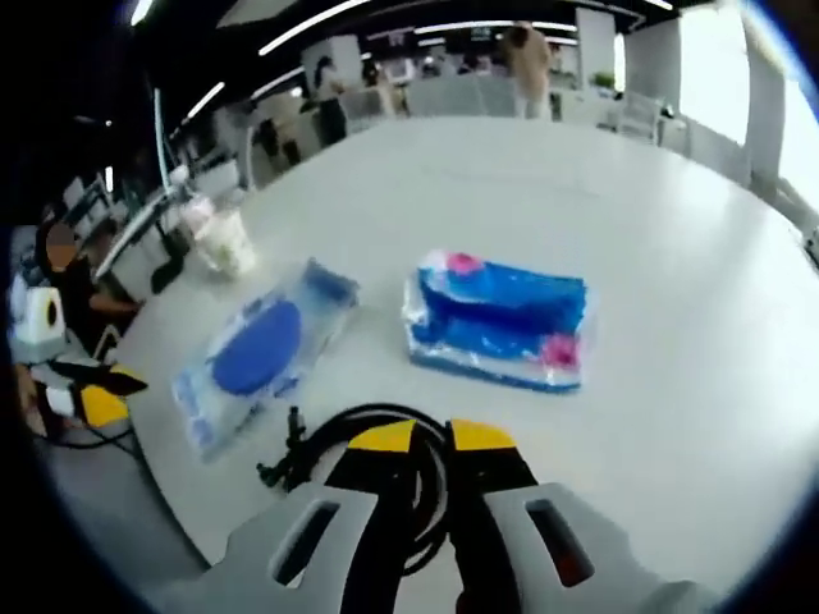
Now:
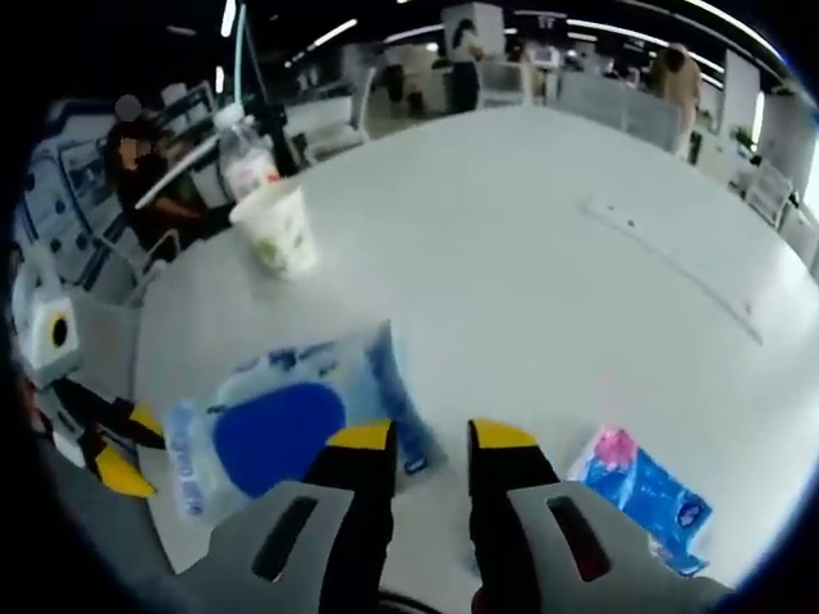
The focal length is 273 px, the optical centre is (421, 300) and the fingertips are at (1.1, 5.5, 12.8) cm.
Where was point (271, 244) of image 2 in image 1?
[227, 248]
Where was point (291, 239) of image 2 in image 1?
[239, 243]
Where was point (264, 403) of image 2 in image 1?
[246, 332]
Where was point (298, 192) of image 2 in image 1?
[238, 212]
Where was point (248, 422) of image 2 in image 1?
[238, 350]
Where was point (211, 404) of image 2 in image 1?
[207, 357]
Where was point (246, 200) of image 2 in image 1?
[202, 228]
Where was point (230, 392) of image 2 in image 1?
[220, 343]
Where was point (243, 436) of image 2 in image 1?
[237, 360]
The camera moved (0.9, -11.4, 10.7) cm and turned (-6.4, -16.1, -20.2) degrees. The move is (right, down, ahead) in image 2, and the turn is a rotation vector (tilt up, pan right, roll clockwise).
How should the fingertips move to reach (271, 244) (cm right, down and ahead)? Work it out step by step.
Match in image 1: (227, 248)
Lens distortion: too large to triangulate
Depth by eye ≈ 20.3 cm
Right of the camera ≈ -12.7 cm
Down from the camera ≈ -4.7 cm
Offset = (right, down, depth) - fingertips = (-12.7, -4.7, 20.3) - (1.1, 5.5, 12.8) = (-13.8, -10.2, 7.5) cm
Is that point where the fingertips would close? no
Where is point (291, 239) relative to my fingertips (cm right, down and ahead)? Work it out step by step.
Match in image 1: (239, 243)
Lens distortion: too large to triangulate
Depth by eye ≈ 21.1 cm
Right of the camera ≈ -11.2 cm
Down from the camera ≈ -5.2 cm
Offset = (right, down, depth) - fingertips = (-11.2, -5.2, 21.1) - (1.1, 5.5, 12.8) = (-12.3, -10.7, 8.3) cm
Is that point where the fingertips would close? no
